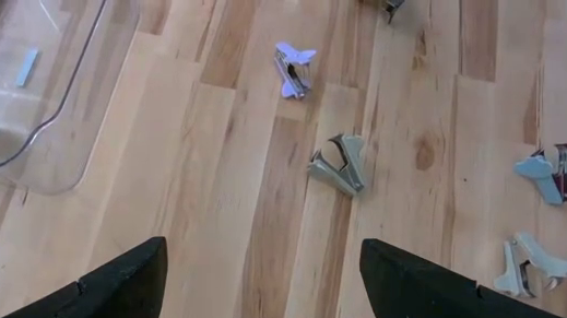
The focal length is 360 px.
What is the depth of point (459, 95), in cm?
36.5
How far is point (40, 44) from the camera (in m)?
0.365
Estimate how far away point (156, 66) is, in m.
0.363
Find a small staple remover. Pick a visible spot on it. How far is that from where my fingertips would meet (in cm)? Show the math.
Where the fingertips would meet: pixel (268, 262), depth ≈ 11.0 cm
Small staple remover: pixel (345, 178), depth ≈ 32.6 cm
Ahead = object depth − fingertip depth = 32.6 − 11.0 = 21.6 cm
Right of the fingertips ≈ 9.2 cm
Down from the fingertips ≈ -3.9 cm
Distance = √(ahead² + right² + down²) = √(21.6² + 9.2² + (-3.9)²) = 23.8 cm
